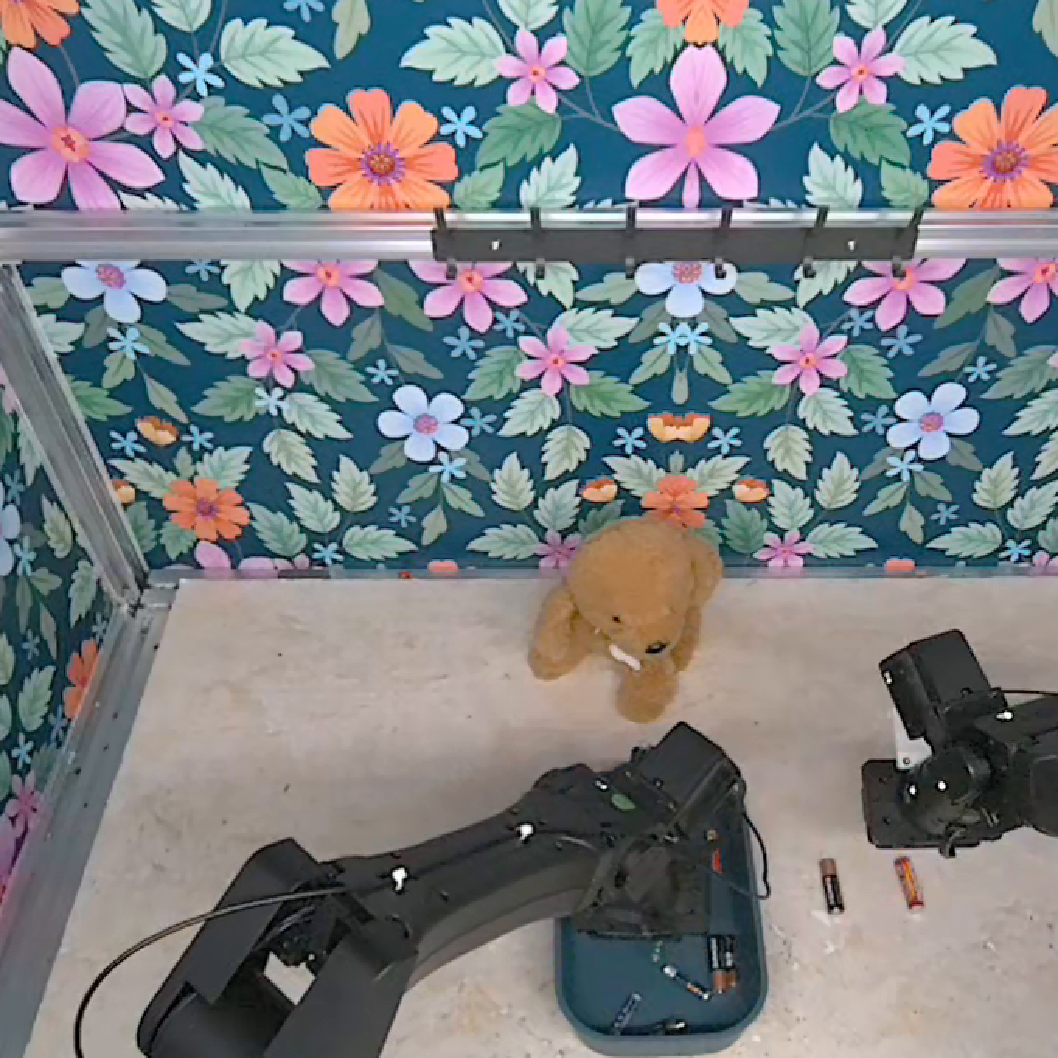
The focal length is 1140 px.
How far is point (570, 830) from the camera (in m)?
0.646
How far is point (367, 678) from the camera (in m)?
1.148
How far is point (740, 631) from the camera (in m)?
1.190
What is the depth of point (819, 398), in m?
1.102
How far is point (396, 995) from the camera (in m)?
0.507
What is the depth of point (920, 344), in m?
1.063
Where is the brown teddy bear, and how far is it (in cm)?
(631, 600), 97.8 cm
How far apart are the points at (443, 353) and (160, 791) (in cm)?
48.7
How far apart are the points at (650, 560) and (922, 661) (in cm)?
28.1
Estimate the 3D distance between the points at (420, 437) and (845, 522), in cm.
45.6
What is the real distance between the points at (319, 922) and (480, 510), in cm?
72.1
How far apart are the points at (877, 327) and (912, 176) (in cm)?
14.4
